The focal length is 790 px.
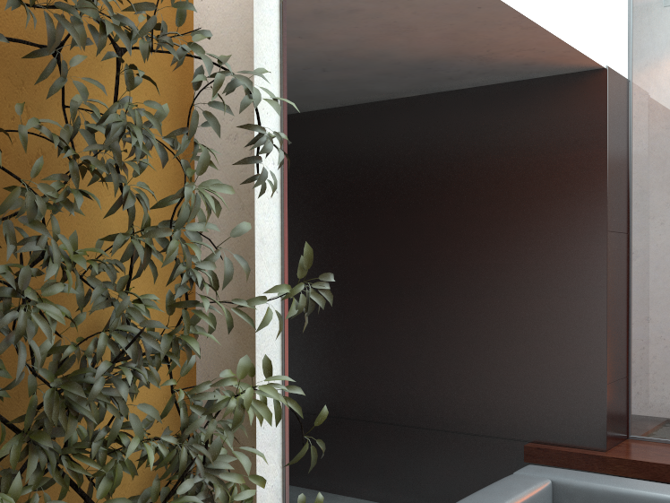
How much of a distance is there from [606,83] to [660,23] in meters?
0.69

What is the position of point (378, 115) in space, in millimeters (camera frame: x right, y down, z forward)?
(325, -1009, 5937)

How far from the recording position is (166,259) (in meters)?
1.94

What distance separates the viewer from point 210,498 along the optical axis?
79.6 inches

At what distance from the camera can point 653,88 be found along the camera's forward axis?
17.1 feet

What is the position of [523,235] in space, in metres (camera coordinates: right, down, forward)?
(1.25, -0.11, 5.22)

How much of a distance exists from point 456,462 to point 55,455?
13.3ft

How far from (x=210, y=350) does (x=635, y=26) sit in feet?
13.5

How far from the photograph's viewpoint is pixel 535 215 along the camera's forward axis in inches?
204

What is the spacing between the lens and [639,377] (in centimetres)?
521

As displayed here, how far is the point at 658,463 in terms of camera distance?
4.57m

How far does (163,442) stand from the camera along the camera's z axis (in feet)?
6.79

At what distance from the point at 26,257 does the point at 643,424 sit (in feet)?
14.4

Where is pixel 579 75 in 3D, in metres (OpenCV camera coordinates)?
(1.55, -1.11, 5.02)

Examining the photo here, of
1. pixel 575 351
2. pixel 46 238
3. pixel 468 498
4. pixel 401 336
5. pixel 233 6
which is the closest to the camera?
pixel 46 238

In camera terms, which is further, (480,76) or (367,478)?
(367,478)

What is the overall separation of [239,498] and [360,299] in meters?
3.93

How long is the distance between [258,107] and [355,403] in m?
4.00

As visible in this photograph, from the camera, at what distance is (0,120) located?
1997 millimetres

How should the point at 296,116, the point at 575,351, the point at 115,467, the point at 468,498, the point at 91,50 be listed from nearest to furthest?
1. the point at 115,467
2. the point at 91,50
3. the point at 468,498
4. the point at 575,351
5. the point at 296,116

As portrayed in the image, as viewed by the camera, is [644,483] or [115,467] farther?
[644,483]

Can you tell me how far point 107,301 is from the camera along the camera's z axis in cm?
196

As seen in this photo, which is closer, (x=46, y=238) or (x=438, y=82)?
(x=46, y=238)
